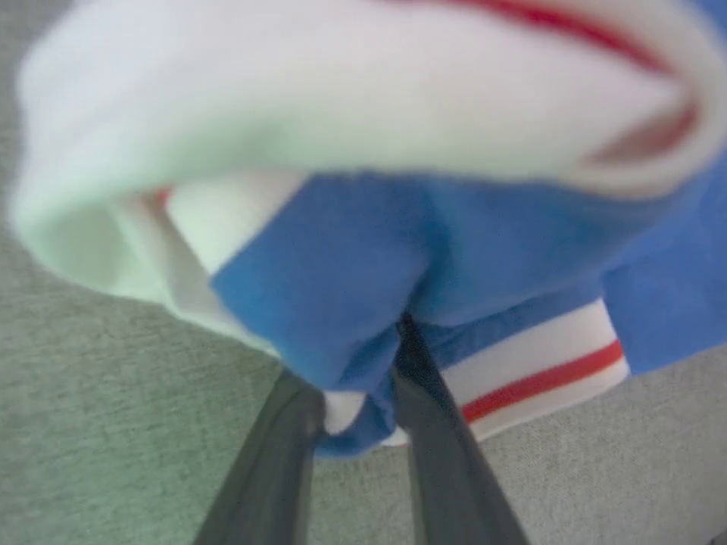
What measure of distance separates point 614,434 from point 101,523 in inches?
6.09

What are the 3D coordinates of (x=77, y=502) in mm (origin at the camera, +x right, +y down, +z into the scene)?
(-63, 51, 81)

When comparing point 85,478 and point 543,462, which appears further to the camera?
point 543,462

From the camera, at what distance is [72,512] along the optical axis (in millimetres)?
81

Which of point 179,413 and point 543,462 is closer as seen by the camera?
point 179,413

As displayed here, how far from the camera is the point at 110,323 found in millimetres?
80

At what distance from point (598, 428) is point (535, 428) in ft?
0.093

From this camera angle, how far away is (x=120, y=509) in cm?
8.4

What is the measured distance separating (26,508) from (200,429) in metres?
0.039

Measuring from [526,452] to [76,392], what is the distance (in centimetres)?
12.3

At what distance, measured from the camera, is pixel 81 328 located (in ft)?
0.257

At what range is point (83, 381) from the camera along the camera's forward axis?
0.079 m

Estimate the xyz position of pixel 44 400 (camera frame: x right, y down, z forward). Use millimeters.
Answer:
(-66, 27, 78)

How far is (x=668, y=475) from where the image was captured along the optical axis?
0.470 feet

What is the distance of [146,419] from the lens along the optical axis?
8.3cm

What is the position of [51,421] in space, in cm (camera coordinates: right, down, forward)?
(-6.5, 3.1, 7.8)

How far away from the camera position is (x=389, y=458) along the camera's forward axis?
0.103 meters

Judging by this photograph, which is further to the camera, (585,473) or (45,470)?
(585,473)

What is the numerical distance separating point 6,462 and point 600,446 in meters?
0.167

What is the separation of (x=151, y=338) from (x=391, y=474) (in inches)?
2.80

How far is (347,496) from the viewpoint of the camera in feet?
0.331
